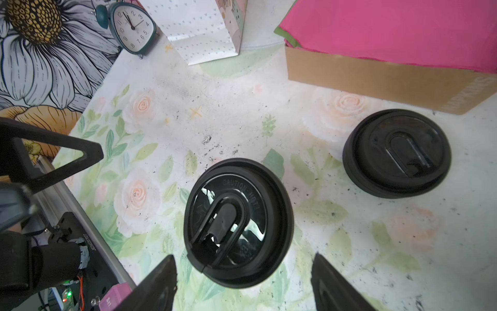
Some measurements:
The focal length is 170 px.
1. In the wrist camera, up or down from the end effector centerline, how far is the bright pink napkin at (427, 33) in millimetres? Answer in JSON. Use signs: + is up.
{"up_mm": 121}
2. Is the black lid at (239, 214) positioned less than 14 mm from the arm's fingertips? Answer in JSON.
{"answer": false}
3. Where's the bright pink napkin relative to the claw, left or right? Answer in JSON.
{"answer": "right"}
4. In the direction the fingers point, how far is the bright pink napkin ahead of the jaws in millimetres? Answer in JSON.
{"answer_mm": 165}
